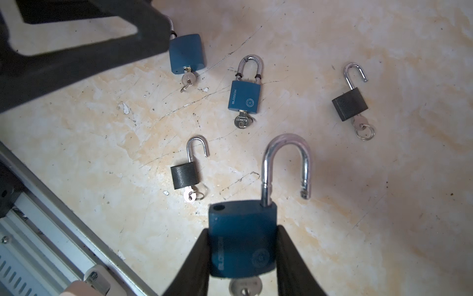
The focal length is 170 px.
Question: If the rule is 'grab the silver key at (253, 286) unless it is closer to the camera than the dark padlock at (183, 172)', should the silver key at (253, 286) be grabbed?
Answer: no

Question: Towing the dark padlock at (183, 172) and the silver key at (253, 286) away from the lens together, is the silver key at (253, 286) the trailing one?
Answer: yes

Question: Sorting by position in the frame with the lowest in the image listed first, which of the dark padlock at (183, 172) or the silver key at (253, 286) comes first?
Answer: the silver key

